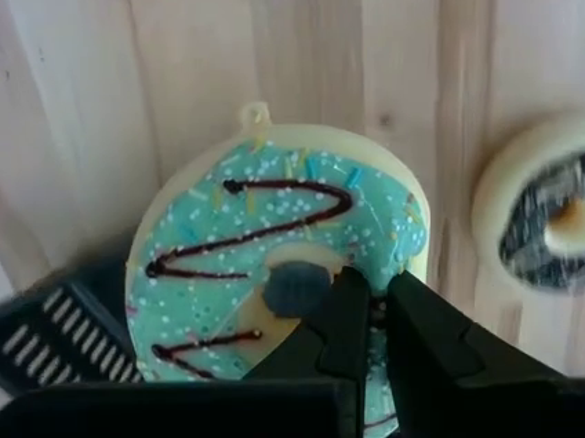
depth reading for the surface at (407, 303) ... 0.081 m
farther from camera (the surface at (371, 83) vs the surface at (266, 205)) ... the surface at (371, 83)
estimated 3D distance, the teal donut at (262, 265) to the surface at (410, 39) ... 0.127 m
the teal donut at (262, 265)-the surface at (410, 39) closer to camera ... the teal donut at (262, 265)
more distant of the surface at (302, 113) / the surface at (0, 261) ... the surface at (0, 261)
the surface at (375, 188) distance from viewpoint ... 0.092 m
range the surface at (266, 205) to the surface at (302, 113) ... 0.106 m
